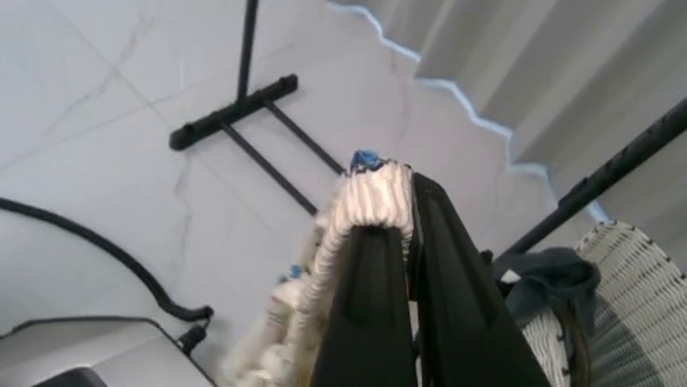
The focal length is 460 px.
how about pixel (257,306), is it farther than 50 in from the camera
no
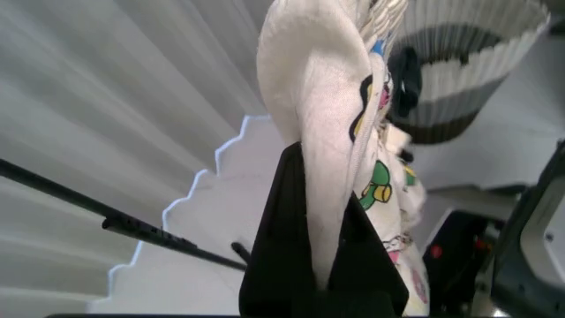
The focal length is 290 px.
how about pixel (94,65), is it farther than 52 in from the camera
no
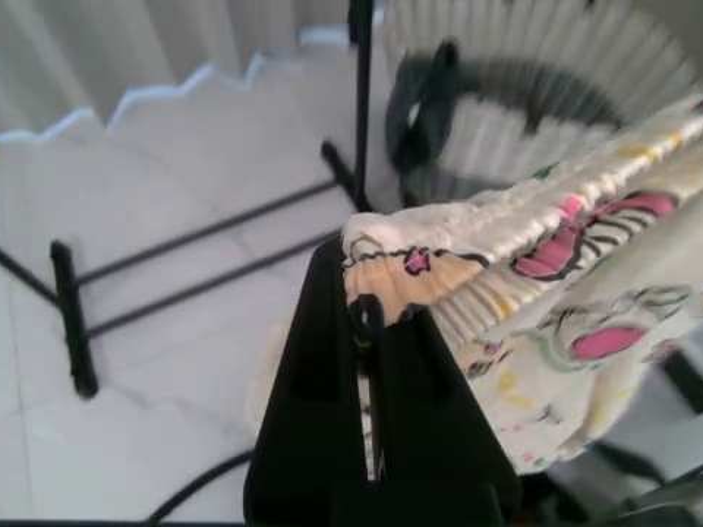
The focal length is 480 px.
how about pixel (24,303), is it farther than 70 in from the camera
no
